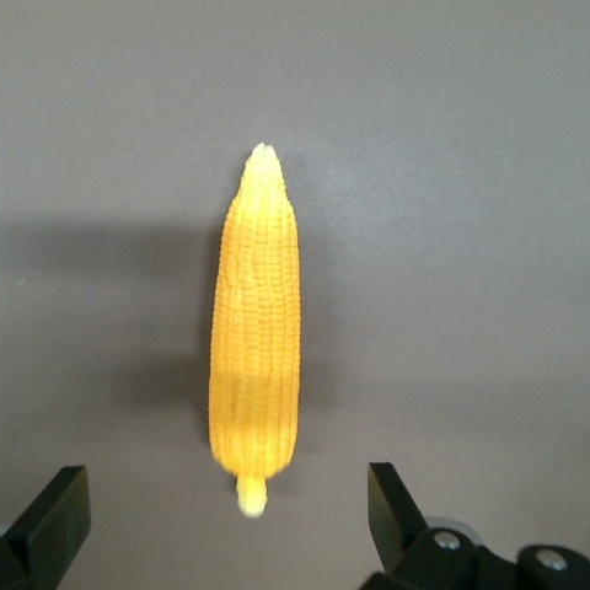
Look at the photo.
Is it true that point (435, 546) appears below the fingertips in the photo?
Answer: Yes
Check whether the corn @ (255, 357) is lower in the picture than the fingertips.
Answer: No
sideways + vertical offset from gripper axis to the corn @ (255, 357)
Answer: 0.3 inches to the right / 0.8 inches up
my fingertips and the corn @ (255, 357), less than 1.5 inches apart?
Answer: No
